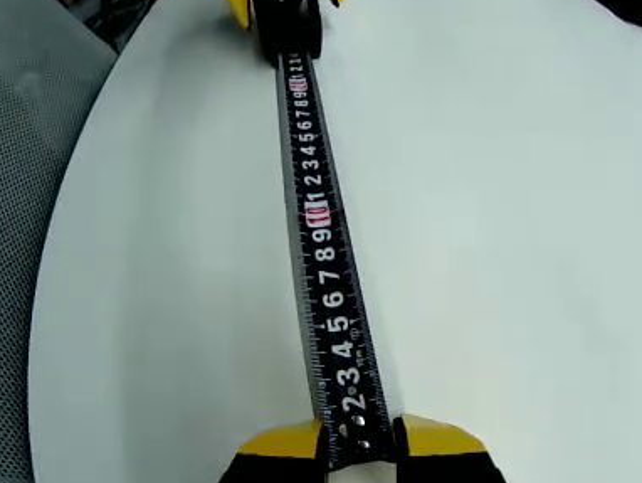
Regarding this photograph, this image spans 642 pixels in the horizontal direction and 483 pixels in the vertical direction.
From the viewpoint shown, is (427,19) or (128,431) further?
(427,19)

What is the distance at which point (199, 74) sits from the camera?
0.821ft

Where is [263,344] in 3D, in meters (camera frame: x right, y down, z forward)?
(-0.025, 0.043, 0.144)

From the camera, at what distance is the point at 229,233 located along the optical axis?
6.80 inches

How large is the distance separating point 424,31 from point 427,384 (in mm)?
256

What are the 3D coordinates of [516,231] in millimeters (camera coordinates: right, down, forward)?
(92, -5, 151)

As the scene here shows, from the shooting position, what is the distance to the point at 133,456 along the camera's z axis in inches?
4.93

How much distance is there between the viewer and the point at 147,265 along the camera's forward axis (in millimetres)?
172

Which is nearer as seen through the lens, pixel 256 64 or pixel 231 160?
pixel 231 160

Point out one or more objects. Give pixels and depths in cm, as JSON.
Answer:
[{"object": "blade", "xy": [313, 212], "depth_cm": 16.3}, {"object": "table", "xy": [557, 177], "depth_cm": 16.2}]

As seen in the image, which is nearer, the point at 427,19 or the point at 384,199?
the point at 384,199

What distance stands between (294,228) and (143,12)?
1.581m

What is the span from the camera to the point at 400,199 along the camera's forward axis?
0.168 meters

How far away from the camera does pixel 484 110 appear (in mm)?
191

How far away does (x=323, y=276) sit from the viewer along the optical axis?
0.483 feet

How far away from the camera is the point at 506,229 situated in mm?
153

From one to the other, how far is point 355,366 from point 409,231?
0.067 metres

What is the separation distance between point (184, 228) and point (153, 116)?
0.373 feet
